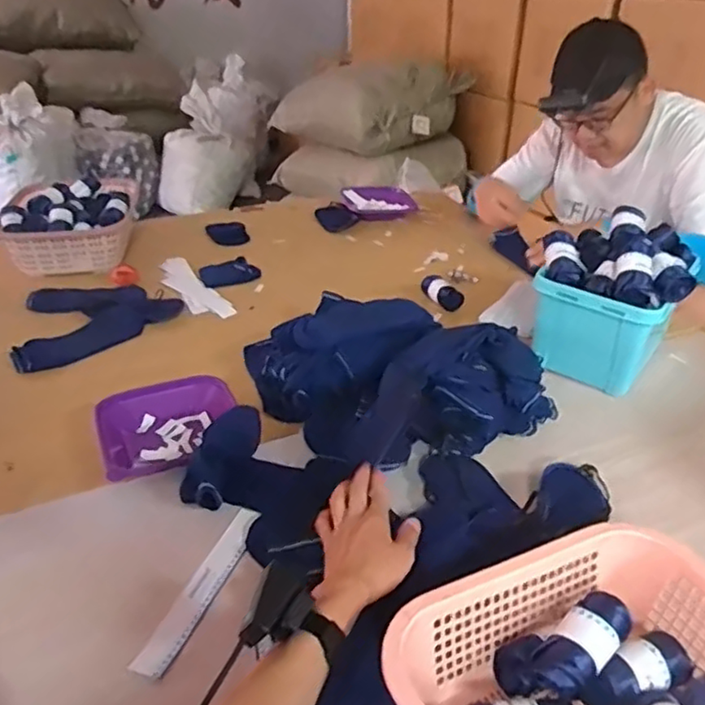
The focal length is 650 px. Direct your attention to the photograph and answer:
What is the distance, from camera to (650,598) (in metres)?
0.610

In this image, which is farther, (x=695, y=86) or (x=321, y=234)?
(x=695, y=86)

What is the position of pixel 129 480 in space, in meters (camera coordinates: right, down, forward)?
(-0.273, 0.156, 0.798)

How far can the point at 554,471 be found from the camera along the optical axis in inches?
30.39

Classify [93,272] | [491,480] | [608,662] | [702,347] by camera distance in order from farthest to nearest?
[93,272] → [702,347] → [491,480] → [608,662]

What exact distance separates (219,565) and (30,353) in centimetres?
57.2

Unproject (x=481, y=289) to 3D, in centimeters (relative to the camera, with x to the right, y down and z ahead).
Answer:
(27.2, -13.2, 137.1)

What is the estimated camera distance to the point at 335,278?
138.0 cm

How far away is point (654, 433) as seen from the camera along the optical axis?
36.79 inches

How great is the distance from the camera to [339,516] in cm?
68.3

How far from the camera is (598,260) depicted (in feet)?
3.363

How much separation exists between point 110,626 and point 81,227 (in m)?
0.932

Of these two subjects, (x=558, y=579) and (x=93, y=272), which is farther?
(x=93, y=272)

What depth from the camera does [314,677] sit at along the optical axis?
511 millimetres

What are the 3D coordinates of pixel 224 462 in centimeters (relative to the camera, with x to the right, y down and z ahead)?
(-15.6, 13.4, 79.9)

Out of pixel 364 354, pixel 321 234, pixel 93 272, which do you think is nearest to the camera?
pixel 364 354

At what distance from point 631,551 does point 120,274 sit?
1075 millimetres

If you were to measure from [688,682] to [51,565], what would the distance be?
0.625 m

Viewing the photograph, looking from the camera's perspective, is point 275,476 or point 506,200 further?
point 506,200

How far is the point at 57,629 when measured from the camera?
64.0 cm

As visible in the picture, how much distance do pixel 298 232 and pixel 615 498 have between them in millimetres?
1023

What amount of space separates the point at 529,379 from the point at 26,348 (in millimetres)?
800

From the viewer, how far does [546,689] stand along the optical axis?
21.00 inches
